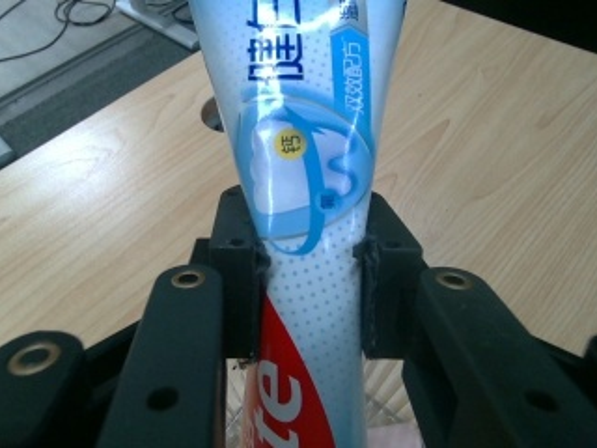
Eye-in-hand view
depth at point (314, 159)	8.7 centimetres
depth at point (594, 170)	28.1 centimetres
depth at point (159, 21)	144.9 centimetres
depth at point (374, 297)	8.5 centimetres
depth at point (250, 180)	8.9 centimetres
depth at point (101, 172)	28.0 centimetres
